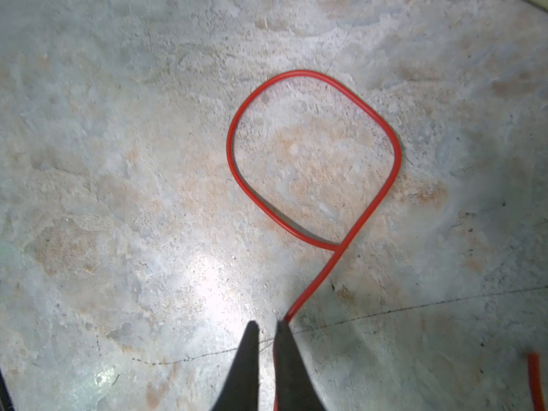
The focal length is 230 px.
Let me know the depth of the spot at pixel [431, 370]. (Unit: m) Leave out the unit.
0.111
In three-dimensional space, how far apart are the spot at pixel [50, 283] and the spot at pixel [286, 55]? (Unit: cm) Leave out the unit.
20.8
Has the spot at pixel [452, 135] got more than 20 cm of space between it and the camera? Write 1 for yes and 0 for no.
0
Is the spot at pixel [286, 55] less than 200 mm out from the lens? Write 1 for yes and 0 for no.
1
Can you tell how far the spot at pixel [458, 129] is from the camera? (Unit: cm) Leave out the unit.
12.0
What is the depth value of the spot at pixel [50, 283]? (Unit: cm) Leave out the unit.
14.9
